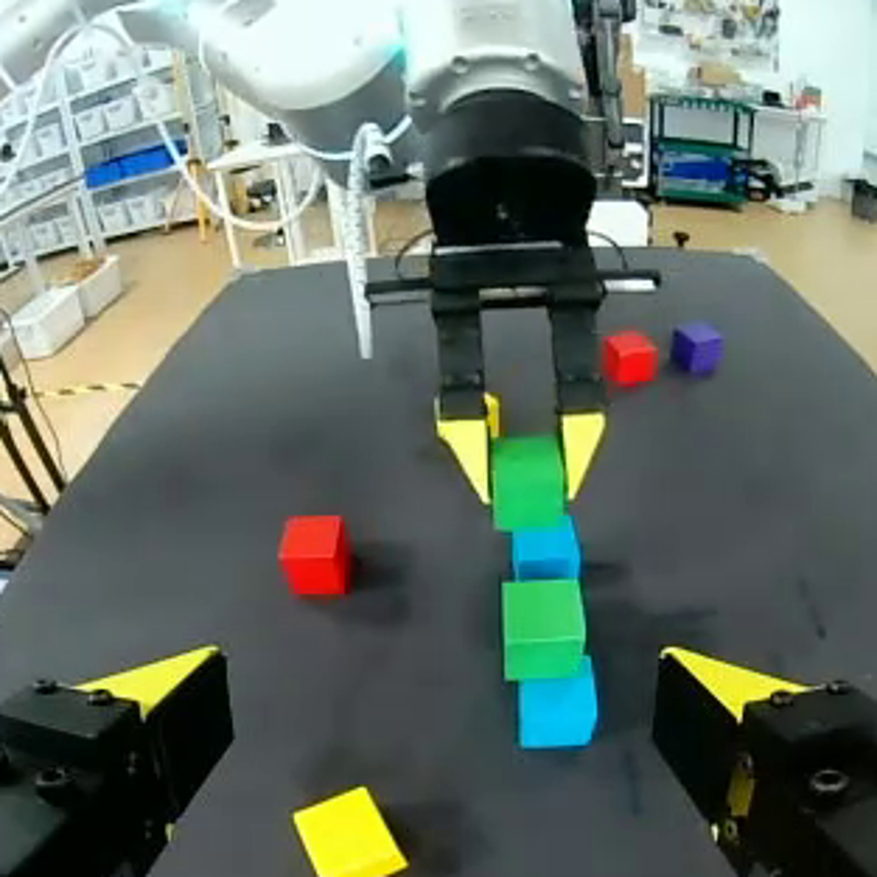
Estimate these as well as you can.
**Question:** Should I advise someone starting from the red cube at 318,553 to search to the left in the image for the purple cube at 699,346?
a. no
b. yes
**Answer:** a

**Question:** Turn this photo 90° to the right: does the purple cube at 699,346 end up above or below the yellow cube at 348,841?
a. below
b. above
**Answer:** a

**Question:** If two balls were rolled at equal speed straight from the camera, one to the yellow cube at 348,841 and one to the red cube at 318,553, which object would be hit first, the red cube at 318,553 or the yellow cube at 348,841?
a. the yellow cube
b. the red cube
**Answer:** a

**Question:** Suppose the gripper picks items starting from the bottom of the frame and working up. Which of the yellow cube at 348,841 or the green cube at 542,612 does it pick first?
a. the green cube
b. the yellow cube
**Answer:** b

**Question:** If the green cube at 542,612 were moved halfway toward the red cube at 318,553, would it then be left of the red cube at 318,553 in the camera's view?
a. no
b. yes
**Answer:** a

**Question:** Turn this photo 90° to the right: does the yellow cube at 348,841 end up below or above the green cube at 542,612?
a. above
b. below
**Answer:** a

